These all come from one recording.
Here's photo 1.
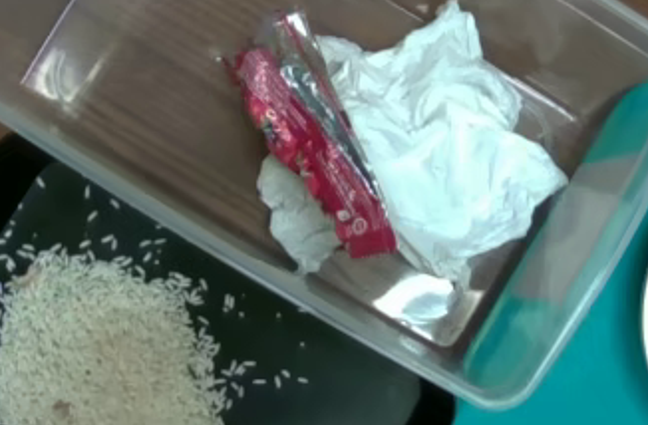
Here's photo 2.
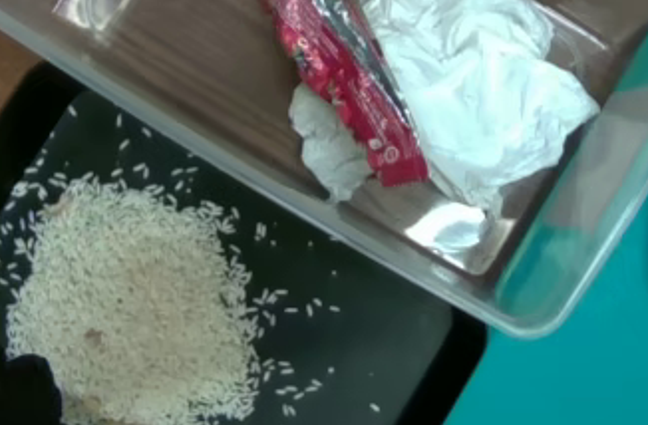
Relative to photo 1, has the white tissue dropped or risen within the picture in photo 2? risen
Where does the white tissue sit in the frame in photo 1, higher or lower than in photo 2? lower
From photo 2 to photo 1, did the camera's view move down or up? up
